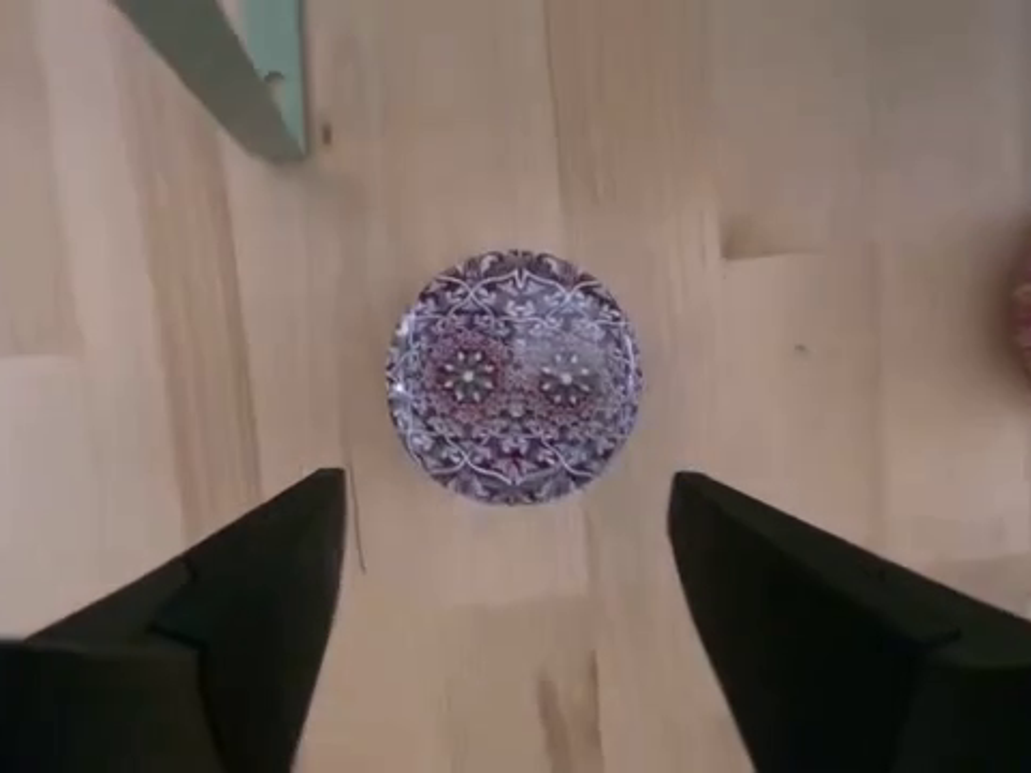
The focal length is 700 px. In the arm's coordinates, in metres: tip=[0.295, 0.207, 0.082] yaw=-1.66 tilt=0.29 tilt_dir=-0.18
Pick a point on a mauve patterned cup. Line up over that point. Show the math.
Mauve patterned cup: at (516, 374)
Going straight down, the gripper lands at: (488, 450)
Error right in the image ~ 0.006 m
Error up in the image ~ 0.018 m
Image right, in the arm's axes = (cos(yaw), sin(yaw)) = (cos(-1.66), sin(-1.66)) = (-0.089, -0.996)
Image up, in the arm's axes = (-sin(yaw), cos(yaw)) = (0.996, -0.089)
Move = error right * image right + error up * image up = 0.006 * (-0.089, -0.996) + 0.018 * (0.996, -0.089) = (0.017, -0.008) m
New position = tip + move = (0.295, 0.207) + (0.017, -0.008) = (0.312, 0.199) m
Distance to move = sqrt(0.017**2 + (-0.008)**2) = 0.019 m
Already lined up (within 0.02 m)? 0.019 < 0.02, so yes
